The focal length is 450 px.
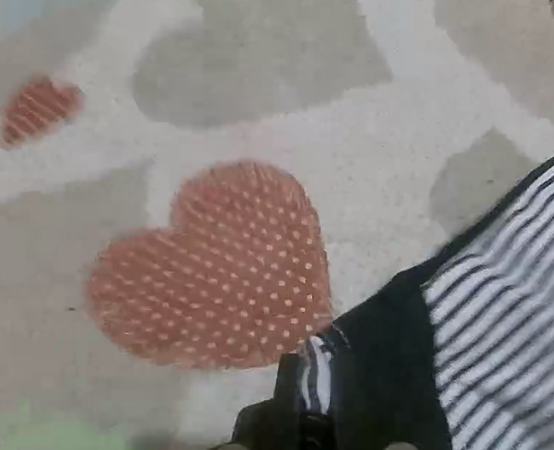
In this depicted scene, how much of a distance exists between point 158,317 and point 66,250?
0.161 feet

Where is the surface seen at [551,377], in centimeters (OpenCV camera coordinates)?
(10.0, 5.5, 13.3)

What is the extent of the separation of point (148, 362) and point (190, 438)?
0.099 feet

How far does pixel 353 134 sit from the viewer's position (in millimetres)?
190

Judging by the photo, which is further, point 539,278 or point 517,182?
point 517,182

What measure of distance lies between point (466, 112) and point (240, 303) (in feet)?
0.458

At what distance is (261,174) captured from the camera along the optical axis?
18.0cm

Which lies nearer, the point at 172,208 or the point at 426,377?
the point at 426,377

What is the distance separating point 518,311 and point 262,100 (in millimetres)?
140

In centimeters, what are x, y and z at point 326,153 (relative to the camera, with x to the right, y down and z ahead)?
(2.0, -3.0, 18.5)

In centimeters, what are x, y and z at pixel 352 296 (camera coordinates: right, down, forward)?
(2.7, 2.5, 15.6)

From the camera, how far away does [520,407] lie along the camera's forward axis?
0.423 ft

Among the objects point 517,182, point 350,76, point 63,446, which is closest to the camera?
point 63,446

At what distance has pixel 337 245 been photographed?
16.5 cm

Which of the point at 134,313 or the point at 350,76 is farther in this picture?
the point at 350,76

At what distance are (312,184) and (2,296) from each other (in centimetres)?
13.5

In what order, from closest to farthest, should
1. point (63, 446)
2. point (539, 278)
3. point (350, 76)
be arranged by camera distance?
point (63, 446), point (539, 278), point (350, 76)

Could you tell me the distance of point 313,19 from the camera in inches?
8.69

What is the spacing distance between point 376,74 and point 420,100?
0.025m

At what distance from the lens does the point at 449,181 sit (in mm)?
178

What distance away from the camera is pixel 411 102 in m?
0.199

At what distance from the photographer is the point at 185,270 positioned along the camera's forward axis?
161 mm

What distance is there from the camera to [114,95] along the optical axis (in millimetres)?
200
